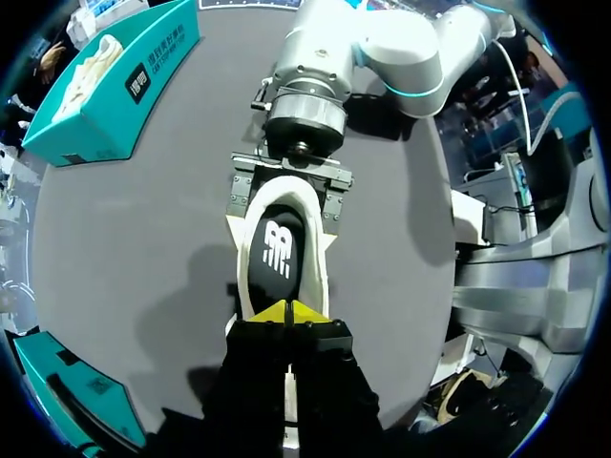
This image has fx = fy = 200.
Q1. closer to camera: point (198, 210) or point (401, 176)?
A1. point (198, 210)

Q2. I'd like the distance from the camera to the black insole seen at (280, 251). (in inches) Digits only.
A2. 8.5

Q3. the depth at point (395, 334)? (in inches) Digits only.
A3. 10.7

